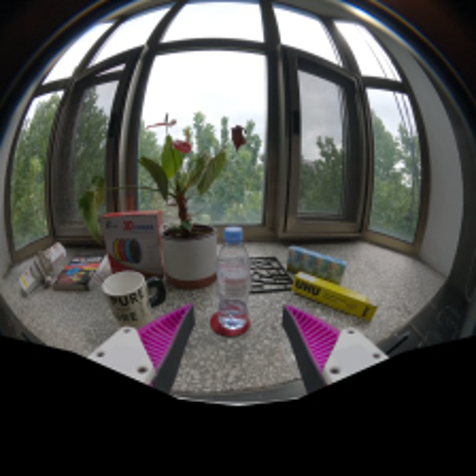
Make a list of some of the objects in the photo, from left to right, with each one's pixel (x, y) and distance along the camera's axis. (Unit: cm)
white mug: [132, 298]; 27.0 cm
red and white box: [132, 241]; 51.6 cm
potted plant: [190, 249]; 47.2 cm
red round coaster: [228, 332]; 35.7 cm
clear plastic bottle: [232, 262]; 30.9 cm
black lattice trivet: [268, 275]; 60.6 cm
blue tissue pack: [300, 260]; 58.6 cm
yellow glue box: [307, 285]; 47.0 cm

